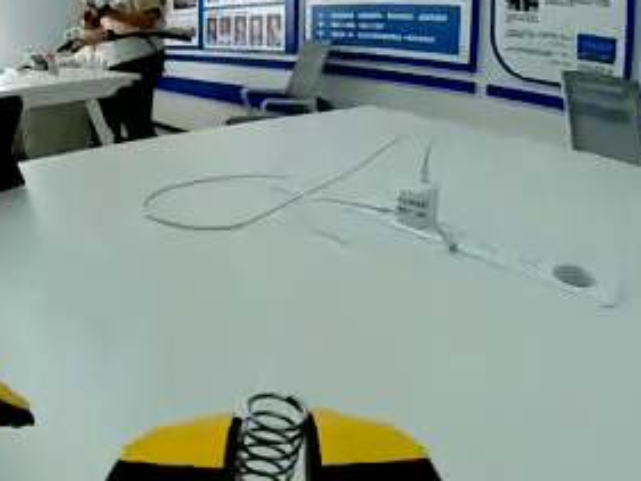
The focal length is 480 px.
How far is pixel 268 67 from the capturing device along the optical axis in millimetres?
3141

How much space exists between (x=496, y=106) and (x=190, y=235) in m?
2.04

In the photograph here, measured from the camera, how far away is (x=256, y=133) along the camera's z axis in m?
0.84

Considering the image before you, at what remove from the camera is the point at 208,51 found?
11.691 feet

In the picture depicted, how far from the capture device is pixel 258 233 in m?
0.45

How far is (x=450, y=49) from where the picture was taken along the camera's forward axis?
85.80 inches

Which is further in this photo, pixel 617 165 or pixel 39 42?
pixel 39 42

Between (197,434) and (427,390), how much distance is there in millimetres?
187

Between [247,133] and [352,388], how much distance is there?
0.66 m

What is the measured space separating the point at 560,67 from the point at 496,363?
6.524 ft

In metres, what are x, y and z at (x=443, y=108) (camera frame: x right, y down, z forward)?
(0.638, -0.660, 2.326)

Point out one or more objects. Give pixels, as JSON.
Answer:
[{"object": "silvery coiled spring", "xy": [268, 452]}]

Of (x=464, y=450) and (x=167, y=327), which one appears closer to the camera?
(x=464, y=450)

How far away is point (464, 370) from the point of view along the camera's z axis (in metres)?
0.27

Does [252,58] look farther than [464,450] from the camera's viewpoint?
Yes

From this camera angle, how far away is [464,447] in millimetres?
217

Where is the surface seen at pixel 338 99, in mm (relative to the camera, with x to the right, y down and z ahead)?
(118, -847, 2800)

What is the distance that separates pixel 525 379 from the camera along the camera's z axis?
0.867ft
